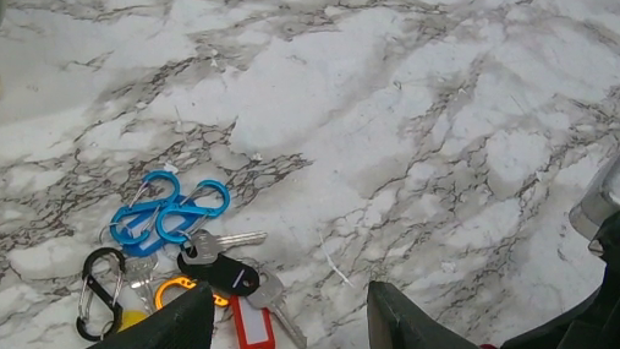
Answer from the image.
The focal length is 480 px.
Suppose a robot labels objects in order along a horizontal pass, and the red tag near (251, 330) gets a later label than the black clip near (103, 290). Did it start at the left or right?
left
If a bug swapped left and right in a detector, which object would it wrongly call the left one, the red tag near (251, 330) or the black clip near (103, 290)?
the red tag
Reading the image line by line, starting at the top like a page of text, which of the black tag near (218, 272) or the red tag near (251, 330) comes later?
the red tag
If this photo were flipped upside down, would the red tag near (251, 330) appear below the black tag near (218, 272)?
no
